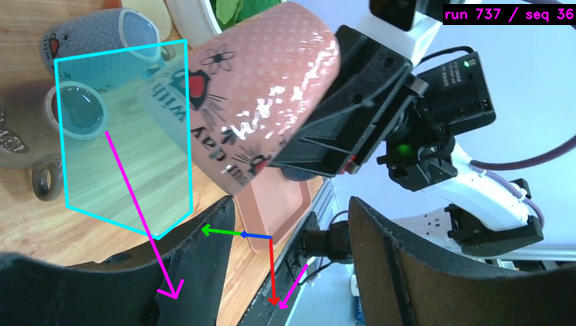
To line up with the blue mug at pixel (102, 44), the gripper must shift left.
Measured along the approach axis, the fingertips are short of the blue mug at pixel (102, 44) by 15.0 cm.
